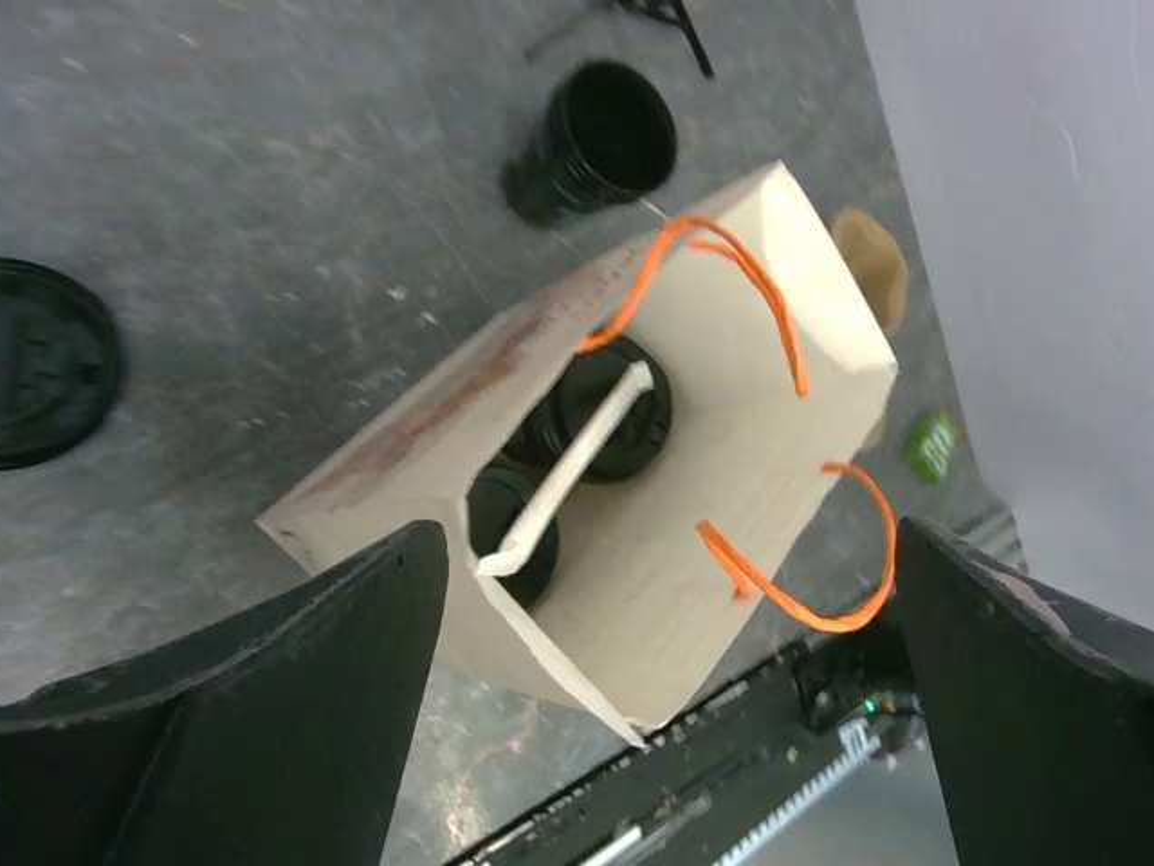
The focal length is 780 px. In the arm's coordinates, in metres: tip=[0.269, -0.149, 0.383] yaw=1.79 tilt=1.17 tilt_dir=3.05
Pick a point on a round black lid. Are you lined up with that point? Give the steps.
Round black lid: pixel (9, 334)
Where the gripper would land if lowered vertically: (286, 568)
Gap right in the picture ≈ -0.132 m
Gap up in the picture ≈ 0.103 m
Picture right, in the arm's axes = (cos(yaw), sin(yaw)) = (cos(1.79), sin(1.79)) = (-0.217, 0.976)
Picture up, in the arm's axes = (-sin(yaw), cos(yaw)) = (-0.976, -0.217)
Move = gap right · picture right + gap up · picture up = -0.132 · (-0.217, 0.976) + 0.103 · (-0.976, -0.217) = (-0.072, -0.151) m
New position = tip + move = (0.269, -0.149) + (-0.072, -0.151) = (0.197, -0.300) m
Length of the move = √((-0.072)² + (-0.151)²) = 0.167 m
Lined up (within 0.02 m)? 0.167 ≥ 0.02, so no
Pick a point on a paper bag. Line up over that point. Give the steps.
Paper bag: pixel (619, 641)
Where the gripper would land if lowered vertically: (286, 568)
Gap right in the picture ≈ 0.095 m
Gap up in the picture ≈ -0.033 m
Picture right, in the arm's axes = (cos(yaw), sin(yaw)) = (cos(1.79), sin(1.79)) = (-0.217, 0.976)
Picture up, in the arm's axes = (-sin(yaw), cos(yaw)) = (-0.976, -0.217)
Move = gap right · picture right + gap up · picture up = 0.095 · (-0.217, 0.976) + (-0.033) · (-0.976, -0.217) = (0.012, 0.100) m
New position = tip + move = (0.269, -0.149) + (0.012, 0.100) = (0.281, -0.049) m
Length of the move = √(0.012² + 0.100²) = 0.101 m
Lined up to begin with (within 0.02 m)? 0.101 ≥ 0.02, so no
